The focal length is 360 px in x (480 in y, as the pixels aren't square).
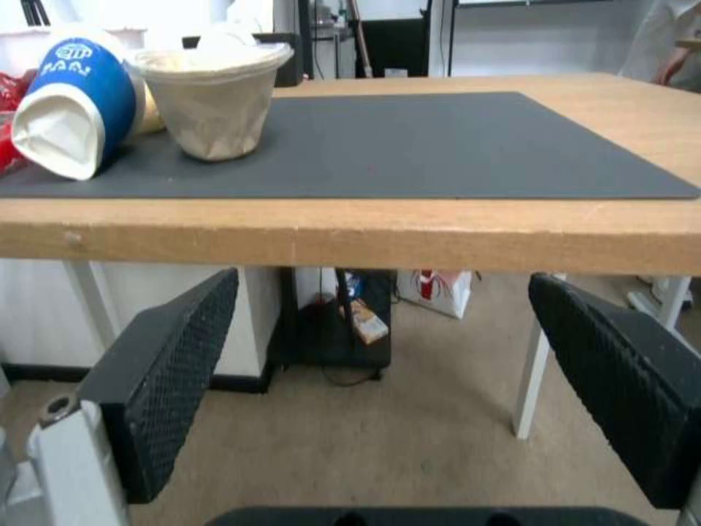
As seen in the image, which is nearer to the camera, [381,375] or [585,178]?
[585,178]

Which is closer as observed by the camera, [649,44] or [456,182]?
[456,182]

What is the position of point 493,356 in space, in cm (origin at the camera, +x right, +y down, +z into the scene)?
(49.8, 24.1, 124.9)

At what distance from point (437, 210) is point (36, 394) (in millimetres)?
1529

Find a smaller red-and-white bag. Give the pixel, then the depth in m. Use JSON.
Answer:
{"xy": [437, 288], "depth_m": 1.390}

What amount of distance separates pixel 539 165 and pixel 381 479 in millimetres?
817

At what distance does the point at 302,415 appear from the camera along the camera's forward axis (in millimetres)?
1081

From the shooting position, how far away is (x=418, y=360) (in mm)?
1247

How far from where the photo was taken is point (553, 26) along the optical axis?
252.9 cm

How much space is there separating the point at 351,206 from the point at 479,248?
0.078m

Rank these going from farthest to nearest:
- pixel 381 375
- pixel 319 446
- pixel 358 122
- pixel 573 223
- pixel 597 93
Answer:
pixel 381 375, pixel 319 446, pixel 597 93, pixel 358 122, pixel 573 223

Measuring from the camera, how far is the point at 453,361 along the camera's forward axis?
123.6 cm

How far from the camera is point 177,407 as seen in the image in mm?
77

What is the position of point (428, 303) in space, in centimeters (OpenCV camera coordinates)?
(31.0, 11.8, 144.8)

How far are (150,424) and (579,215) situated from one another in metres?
0.214

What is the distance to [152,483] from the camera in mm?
68

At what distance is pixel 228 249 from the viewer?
215mm

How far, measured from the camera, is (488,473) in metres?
0.921
